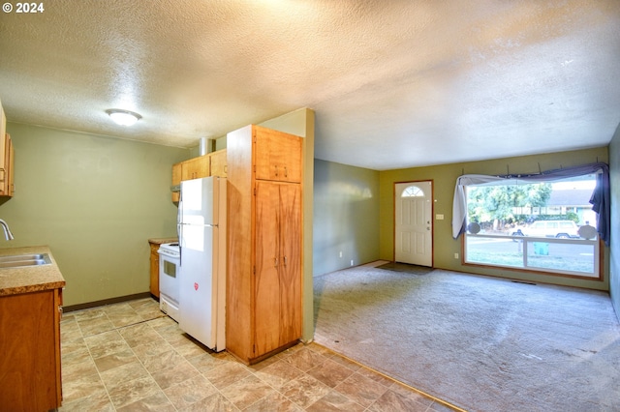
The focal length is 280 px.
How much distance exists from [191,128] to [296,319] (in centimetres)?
273

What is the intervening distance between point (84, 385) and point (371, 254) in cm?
603

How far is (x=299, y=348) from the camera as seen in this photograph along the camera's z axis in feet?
9.05

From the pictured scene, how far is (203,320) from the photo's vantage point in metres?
2.76

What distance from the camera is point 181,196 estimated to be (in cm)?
315

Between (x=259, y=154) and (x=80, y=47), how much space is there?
4.53 feet

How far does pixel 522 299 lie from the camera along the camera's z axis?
4.30 meters

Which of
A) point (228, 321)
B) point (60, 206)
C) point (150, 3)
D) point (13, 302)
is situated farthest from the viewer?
point (60, 206)

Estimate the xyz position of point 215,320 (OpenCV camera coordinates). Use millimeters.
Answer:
(-925, 1124, 2703)

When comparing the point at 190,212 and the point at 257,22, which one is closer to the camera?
the point at 257,22

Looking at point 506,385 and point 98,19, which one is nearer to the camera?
point 98,19

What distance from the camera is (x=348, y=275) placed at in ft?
18.9

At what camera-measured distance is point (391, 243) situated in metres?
7.32

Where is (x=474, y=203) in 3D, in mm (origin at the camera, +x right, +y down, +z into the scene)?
(3640, -54, 6121)

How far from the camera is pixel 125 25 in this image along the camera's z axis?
1585 mm

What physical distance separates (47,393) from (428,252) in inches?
263

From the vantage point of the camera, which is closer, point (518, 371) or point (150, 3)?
point (150, 3)

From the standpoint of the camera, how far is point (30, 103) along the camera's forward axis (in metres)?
2.77

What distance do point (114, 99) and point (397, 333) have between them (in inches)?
151

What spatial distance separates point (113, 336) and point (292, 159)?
2.76m

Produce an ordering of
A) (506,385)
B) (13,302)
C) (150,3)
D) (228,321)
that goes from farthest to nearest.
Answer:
(228,321), (506,385), (13,302), (150,3)

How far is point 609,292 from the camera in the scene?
445 centimetres

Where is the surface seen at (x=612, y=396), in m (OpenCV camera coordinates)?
(2.27, 1.42, 2.07)
